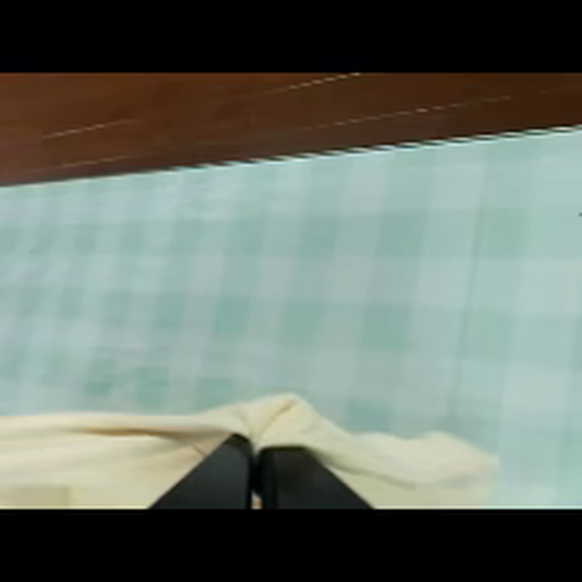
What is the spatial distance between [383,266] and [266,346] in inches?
4.81

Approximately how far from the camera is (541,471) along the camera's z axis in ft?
1.279

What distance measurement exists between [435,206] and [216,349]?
227 mm

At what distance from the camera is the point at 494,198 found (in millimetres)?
447

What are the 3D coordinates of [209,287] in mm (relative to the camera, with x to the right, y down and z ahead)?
(-42, -35, 571)

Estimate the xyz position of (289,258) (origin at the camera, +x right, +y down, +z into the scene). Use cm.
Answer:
(3.3, -5.8, 53.2)

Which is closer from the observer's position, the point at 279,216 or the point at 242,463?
the point at 242,463

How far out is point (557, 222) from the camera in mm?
421

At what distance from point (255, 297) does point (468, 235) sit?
0.189 m

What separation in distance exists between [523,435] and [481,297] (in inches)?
4.01

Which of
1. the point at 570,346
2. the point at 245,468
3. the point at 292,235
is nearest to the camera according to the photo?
the point at 245,468

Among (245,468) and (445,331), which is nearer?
(245,468)

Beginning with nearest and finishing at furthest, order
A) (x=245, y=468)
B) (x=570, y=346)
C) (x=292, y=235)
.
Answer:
1. (x=245, y=468)
2. (x=570, y=346)
3. (x=292, y=235)

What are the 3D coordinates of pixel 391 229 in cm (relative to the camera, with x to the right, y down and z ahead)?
(11.3, -7.6, 48.6)

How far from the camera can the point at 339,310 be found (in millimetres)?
495

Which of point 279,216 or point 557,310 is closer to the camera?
point 557,310

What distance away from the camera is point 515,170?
1.457 feet

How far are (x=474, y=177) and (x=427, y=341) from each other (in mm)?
132

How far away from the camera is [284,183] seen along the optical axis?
0.550 meters

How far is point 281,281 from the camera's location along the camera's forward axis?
0.530 m

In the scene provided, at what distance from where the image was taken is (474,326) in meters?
0.435

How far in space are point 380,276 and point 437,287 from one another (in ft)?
0.156

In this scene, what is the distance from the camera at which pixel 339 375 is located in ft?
1.579
